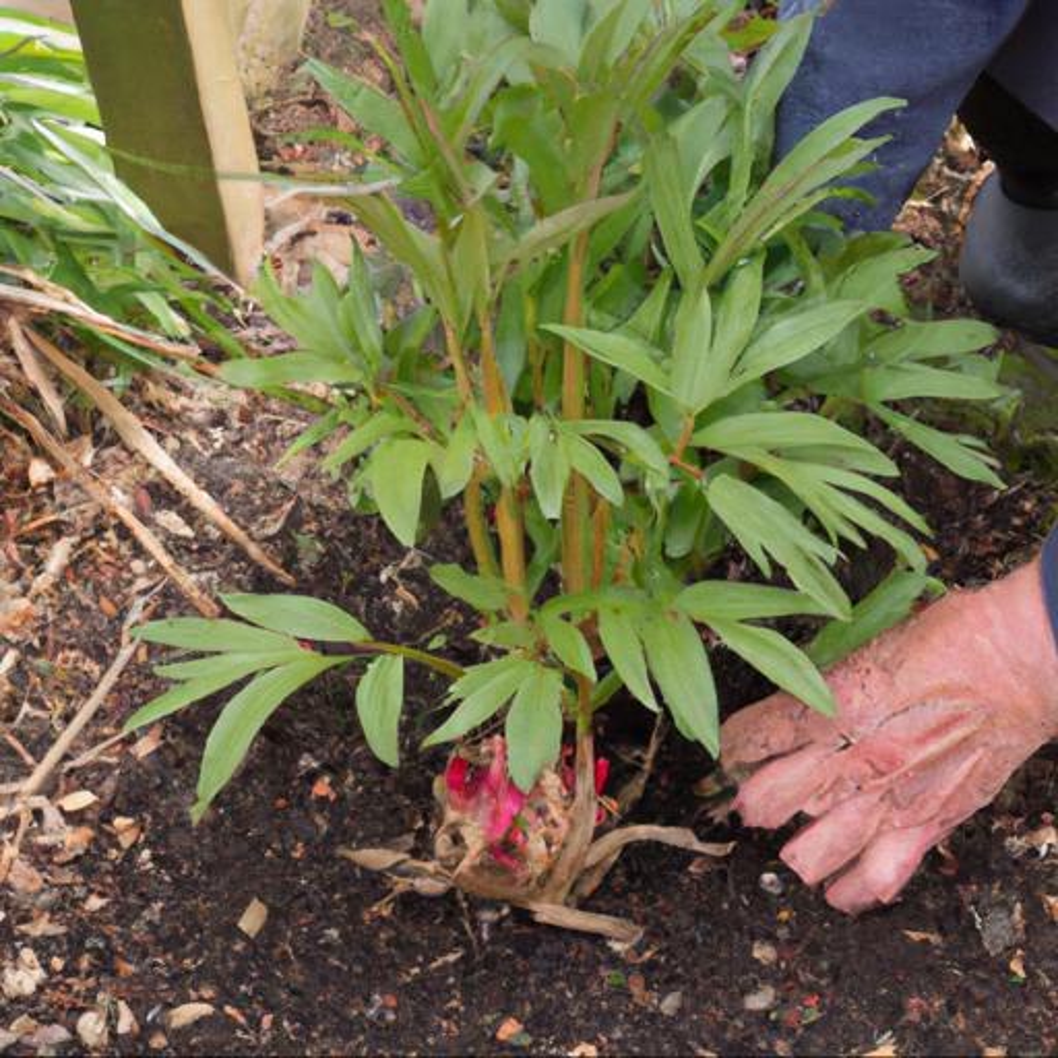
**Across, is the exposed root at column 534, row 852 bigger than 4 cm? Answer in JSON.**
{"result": true}

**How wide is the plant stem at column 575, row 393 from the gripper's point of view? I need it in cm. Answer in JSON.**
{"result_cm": 1.0}

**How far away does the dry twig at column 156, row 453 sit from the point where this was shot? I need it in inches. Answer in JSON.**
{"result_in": 48.6}

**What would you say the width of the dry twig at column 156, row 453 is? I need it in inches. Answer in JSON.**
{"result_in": 0.5}

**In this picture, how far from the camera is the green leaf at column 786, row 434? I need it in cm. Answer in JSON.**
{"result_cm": 95.0}

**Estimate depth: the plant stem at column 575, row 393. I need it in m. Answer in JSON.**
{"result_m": 0.981}

